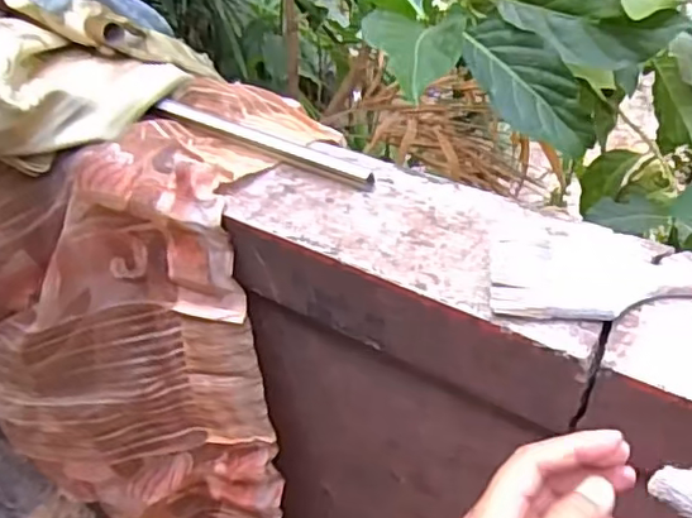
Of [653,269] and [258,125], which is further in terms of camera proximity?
[258,125]

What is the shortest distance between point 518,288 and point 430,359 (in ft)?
0.316

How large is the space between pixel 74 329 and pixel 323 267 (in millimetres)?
334

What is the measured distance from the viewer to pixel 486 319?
0.476 metres

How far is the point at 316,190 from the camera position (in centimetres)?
62.2

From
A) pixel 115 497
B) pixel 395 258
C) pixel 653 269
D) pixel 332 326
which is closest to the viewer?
pixel 653 269

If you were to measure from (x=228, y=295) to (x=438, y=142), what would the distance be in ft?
1.645

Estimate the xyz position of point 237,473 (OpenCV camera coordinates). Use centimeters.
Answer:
(-11.3, 22.4, 75.7)

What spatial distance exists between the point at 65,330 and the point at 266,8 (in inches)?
87.36

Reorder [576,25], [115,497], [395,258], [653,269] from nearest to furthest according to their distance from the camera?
[653,269], [395,258], [576,25], [115,497]

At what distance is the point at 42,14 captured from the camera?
0.722m

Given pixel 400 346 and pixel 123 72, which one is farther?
pixel 123 72

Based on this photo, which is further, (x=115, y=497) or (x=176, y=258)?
(x=115, y=497)

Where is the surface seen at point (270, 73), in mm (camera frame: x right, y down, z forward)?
(-232, -572, 2239)

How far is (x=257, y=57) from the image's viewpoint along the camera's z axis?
2.171 m

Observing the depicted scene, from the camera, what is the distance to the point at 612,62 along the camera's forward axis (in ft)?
2.324

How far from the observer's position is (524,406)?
0.488 meters

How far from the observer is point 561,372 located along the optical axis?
450 millimetres

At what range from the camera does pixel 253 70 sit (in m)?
2.171

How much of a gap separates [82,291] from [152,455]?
0.188m

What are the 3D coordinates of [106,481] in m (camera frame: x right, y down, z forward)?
(-0.274, 0.257, 0.847)

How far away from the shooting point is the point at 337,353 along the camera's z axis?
628 mm

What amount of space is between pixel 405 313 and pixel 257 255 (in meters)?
0.151
